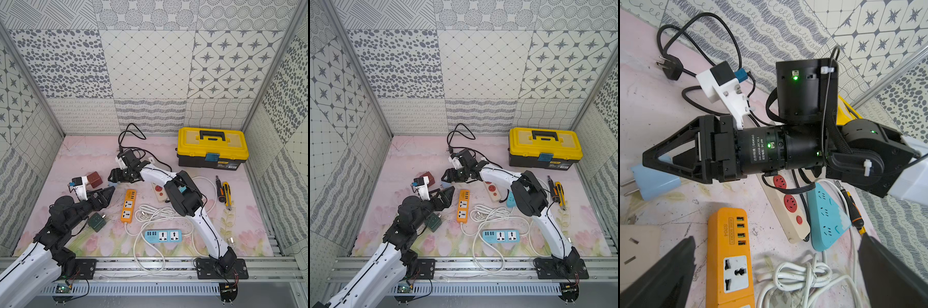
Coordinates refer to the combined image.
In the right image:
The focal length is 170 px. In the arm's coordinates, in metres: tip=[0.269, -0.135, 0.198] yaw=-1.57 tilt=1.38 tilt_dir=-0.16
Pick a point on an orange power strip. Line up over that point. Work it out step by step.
Orange power strip: at (730, 253)
Where the gripper would land: (671, 304)
Offset right in the image ≈ 0.042 m
Offset up in the image ≈ 0.049 m
Image right, in the arm's axes = (cos(yaw), sin(yaw)) = (cos(-1.57), sin(-1.57)) = (0.001, -1.000)
Image up, in the arm's axes = (-sin(yaw), cos(yaw)) = (1.000, 0.001)
Move = offset right * image right + offset up * image up = 0.042 * (0.001, -1.000) + 0.049 * (1.000, 0.001) = (0.049, -0.042) m
Goal = tip + move = (0.269, -0.135) + (0.049, -0.042) = (0.318, -0.177) m
Length of the move = sqrt(0.049^2 + (-0.042)^2) = 0.065 m
Already lined up (within 0.02 m)? 0.065 >= 0.02, so no
